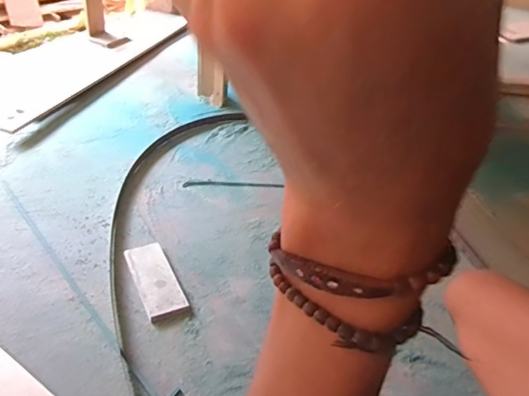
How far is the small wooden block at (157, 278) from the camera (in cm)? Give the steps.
Edges: (142, 246), (171, 316)
Real size ≈ 16.2 cm
Size in pixels = √((171 − 142)² + (316 − 246)²) = 76 px
Focal length ≈ 460 px
Distance = focal length × real size / size in pixels = 460 × 16.2 / 76 = 98.1 cm
